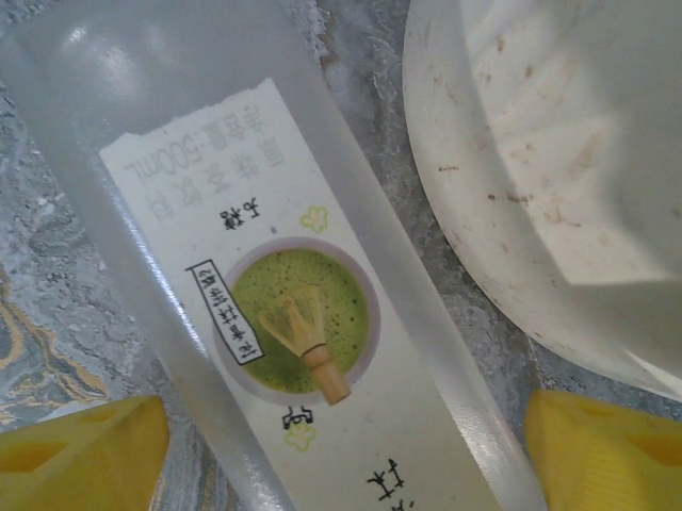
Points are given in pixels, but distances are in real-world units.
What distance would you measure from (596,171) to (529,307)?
58 mm

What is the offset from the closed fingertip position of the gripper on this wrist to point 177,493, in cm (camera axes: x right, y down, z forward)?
(-4.9, 3.4, 2.7)

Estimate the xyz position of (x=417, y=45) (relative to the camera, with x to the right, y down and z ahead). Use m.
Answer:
(0.023, -0.064, 0.125)

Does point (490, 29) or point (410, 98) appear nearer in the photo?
point (490, 29)

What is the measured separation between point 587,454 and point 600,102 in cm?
5.9

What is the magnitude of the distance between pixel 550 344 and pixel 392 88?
10.1 centimetres

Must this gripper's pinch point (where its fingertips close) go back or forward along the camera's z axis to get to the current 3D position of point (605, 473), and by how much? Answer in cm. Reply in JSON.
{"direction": "back", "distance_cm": 2.7}

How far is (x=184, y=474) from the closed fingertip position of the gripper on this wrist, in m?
0.062

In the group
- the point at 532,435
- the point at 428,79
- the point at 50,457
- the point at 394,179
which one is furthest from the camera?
the point at 394,179

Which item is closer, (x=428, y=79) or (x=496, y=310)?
(x=428, y=79)

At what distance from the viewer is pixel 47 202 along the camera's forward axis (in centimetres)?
11.9

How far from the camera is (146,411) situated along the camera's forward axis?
0.280 feet

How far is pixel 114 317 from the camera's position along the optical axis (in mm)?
120

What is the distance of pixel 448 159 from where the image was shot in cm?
11.6

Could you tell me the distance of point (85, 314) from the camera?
0.390 ft

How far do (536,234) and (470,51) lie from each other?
44 millimetres

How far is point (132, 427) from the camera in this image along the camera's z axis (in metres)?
0.080

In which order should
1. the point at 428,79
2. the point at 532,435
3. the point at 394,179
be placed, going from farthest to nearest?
the point at 394,179
the point at 428,79
the point at 532,435

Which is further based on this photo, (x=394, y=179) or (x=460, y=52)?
(x=394, y=179)

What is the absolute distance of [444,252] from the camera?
144mm

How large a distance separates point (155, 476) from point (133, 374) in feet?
0.131

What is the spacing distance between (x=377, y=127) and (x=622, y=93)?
0.289 feet

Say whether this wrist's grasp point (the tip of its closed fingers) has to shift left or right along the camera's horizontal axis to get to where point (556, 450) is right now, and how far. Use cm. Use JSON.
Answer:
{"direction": "right", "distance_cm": 4.1}

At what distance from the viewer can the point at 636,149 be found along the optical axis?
64 mm

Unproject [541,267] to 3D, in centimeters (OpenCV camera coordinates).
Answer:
(4.8, 0.3, 10.0)

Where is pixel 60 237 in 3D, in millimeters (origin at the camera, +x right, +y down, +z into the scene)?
(-81, -5, 119)

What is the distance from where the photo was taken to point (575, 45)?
0.066 metres
